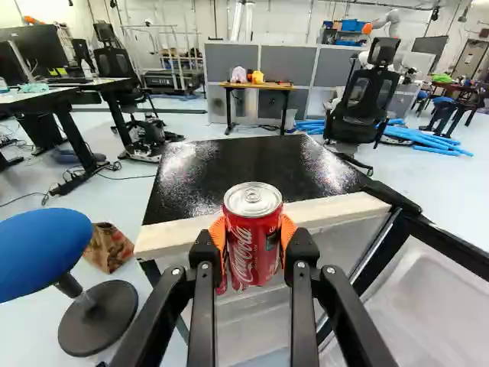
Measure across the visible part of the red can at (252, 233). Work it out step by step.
Physical span ≈ 10.9 cm
Edge pixels: (252, 182), (252, 284)
Span in pixels = 284 - 182 = 102 px
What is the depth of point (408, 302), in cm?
32.8
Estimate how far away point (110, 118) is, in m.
3.418
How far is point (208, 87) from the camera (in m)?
3.018
